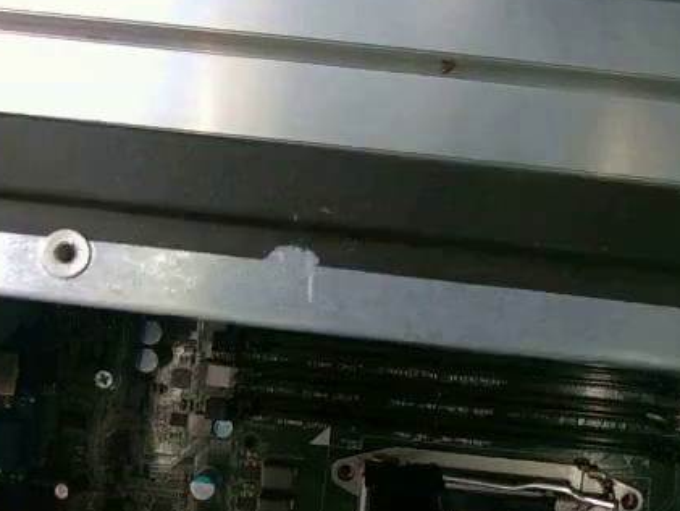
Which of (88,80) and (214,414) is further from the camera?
(214,414)

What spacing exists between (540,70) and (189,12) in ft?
0.150

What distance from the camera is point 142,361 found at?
0.706 feet

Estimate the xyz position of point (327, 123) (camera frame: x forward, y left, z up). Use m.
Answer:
(0.076, 0.001, 0.016)

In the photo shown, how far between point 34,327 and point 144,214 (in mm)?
169

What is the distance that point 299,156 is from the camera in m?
0.071

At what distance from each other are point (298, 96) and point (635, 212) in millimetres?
41

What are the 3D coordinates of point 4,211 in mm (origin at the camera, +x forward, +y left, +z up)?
(68, 35, 5)

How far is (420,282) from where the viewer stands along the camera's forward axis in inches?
2.60

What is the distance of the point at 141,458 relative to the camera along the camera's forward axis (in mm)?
216

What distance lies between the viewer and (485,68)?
8.1 centimetres

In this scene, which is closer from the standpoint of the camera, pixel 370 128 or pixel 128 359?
pixel 370 128

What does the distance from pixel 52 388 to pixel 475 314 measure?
0.192 metres

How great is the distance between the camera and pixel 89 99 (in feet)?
0.259

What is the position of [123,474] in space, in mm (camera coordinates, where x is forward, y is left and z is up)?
(216, 72, -73)

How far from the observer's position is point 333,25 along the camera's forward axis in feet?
0.269

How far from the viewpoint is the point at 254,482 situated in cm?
21.4

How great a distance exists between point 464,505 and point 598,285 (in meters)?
0.161

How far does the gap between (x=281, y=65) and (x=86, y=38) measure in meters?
0.027

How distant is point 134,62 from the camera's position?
80 millimetres

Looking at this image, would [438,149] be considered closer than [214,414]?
Yes
